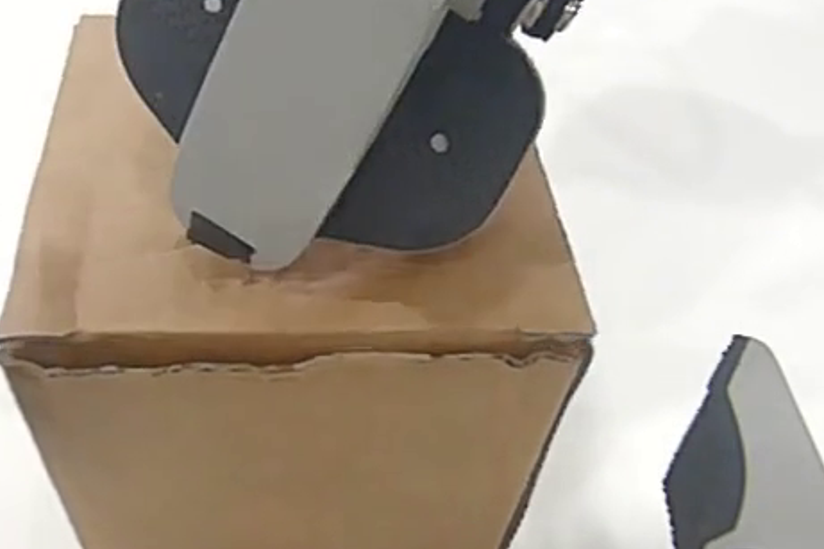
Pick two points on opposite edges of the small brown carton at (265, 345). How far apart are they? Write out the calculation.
Physical size ≈ 8.2 cm
Opposite edges: (11, 277), (558, 424)
Size in pixels = √((558 - 11)² + (424 - 277)²) = 566 px
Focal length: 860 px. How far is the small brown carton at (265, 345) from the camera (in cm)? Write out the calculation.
Distance from the camera = focal length × physical size / size in pixels = 860 × 8.2 / 566 = 12.5 cm
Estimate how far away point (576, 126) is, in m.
0.271
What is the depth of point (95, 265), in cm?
12.1
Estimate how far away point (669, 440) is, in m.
0.197
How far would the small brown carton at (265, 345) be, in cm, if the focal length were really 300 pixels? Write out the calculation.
Distance from the camera = focal length × physical size / size in pixels = 300 × 8.2 / 566 = 4.3 cm
